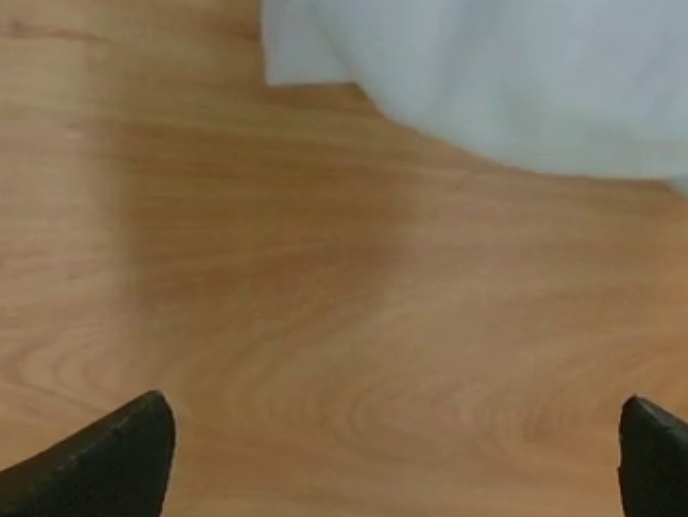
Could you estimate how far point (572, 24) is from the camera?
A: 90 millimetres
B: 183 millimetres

B

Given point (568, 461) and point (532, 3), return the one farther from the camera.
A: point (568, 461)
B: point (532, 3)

A

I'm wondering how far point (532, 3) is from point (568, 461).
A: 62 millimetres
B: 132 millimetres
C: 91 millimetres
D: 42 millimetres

B

